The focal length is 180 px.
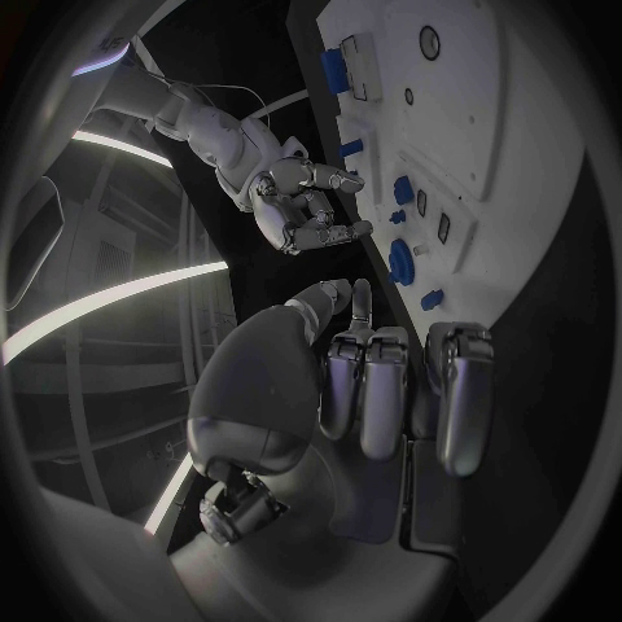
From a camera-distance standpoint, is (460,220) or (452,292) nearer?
(460,220)

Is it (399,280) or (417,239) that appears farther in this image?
(399,280)

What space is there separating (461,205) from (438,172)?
34mm

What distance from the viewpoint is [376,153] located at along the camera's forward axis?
209 millimetres

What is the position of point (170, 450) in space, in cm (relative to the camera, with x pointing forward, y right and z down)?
(158.6, -186.2, 144.9)

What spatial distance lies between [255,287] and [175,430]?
1.978 meters

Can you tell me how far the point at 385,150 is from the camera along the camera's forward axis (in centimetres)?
18.6

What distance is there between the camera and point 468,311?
128mm

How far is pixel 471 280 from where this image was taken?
11.5cm

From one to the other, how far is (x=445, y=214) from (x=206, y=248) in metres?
3.876

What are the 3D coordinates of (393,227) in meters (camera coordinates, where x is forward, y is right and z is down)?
(0.252, 0.127, -0.107)

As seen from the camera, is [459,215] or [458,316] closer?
[459,215]

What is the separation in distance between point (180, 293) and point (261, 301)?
71.76 inches

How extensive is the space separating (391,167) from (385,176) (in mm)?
29

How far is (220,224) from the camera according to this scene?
1460 millimetres

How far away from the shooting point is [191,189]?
3.943 ft

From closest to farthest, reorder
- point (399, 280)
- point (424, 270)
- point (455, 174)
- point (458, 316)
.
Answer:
1. point (455, 174)
2. point (458, 316)
3. point (424, 270)
4. point (399, 280)

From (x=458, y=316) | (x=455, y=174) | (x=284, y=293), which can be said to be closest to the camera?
(x=455, y=174)

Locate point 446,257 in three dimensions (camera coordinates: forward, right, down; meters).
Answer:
(0.132, 0.122, -0.040)

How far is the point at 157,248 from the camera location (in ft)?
6.886

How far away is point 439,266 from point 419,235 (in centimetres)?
4.3

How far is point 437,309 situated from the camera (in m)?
0.186

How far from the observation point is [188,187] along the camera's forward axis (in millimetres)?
1179
